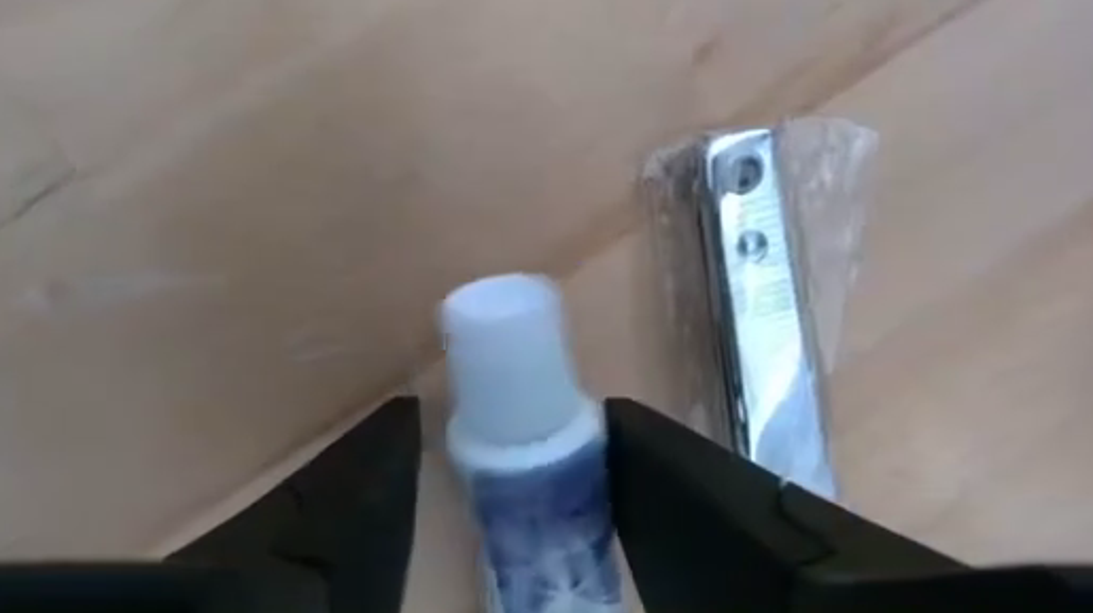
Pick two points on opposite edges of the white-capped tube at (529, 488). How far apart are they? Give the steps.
Physical size ≈ 1.9 cm
Opposite edges: (472, 497), (606, 477)
Size in the image = sqrt((606 - 472)^2 + (497 - 477)^2) = 135 px
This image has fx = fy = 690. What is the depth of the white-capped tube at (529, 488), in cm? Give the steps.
Depth = focal length * physical size / size in the image = 690 * 1.9 / 135 = 9.7 cm
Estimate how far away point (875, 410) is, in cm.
13.6
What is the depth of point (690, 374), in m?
0.12
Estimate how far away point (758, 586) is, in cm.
6.2
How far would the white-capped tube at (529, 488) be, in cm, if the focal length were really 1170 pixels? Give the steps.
Depth = focal length * physical size / size in the image = 1170 * 1.9 / 135 = 16.5 cm
